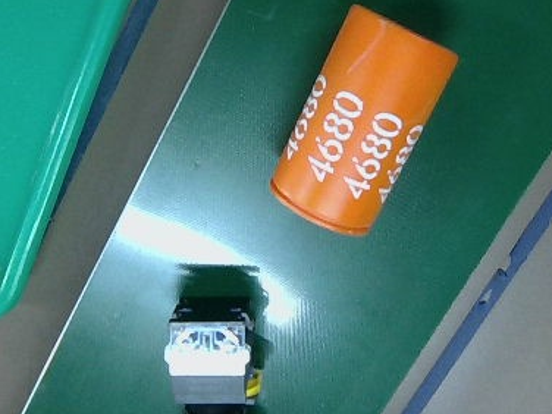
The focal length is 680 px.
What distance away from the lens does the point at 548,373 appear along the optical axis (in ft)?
1.27

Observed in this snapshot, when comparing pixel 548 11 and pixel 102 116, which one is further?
pixel 102 116

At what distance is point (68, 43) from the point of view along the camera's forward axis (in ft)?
1.16

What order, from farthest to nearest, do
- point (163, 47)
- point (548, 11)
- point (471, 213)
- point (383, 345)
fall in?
point (163, 47), point (383, 345), point (471, 213), point (548, 11)

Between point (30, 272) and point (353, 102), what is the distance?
0.692 ft

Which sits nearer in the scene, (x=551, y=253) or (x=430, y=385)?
(x=551, y=253)

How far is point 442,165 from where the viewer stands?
11.30 inches

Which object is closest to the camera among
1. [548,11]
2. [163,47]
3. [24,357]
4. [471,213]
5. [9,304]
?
[548,11]

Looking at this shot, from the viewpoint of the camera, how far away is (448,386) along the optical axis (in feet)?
1.29

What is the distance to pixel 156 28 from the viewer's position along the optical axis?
0.35m

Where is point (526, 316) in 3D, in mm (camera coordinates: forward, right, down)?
(377, 141, 62)

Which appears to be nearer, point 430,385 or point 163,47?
point 163,47

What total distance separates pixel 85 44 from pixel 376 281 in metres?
0.18

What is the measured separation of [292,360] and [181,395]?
0.05m

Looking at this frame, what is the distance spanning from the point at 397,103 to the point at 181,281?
132 mm

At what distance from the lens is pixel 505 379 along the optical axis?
390 millimetres

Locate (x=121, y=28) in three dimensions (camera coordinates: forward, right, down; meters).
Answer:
(0.351, -0.078, -0.090)

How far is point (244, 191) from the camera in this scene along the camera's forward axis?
0.985 feet

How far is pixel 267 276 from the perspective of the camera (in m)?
0.31

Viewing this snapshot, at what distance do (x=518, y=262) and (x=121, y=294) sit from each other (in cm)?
20.9

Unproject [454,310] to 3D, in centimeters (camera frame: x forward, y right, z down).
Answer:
(38.0, 10.0, 5.8)

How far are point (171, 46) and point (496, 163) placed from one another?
0.17 m

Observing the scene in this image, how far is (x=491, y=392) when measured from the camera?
393 mm
